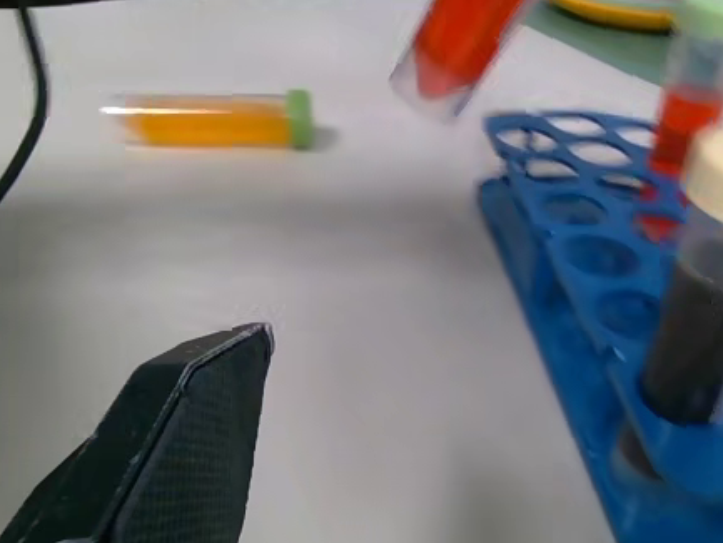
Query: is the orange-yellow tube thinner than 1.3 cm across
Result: No
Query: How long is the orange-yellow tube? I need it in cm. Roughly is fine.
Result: 11 cm
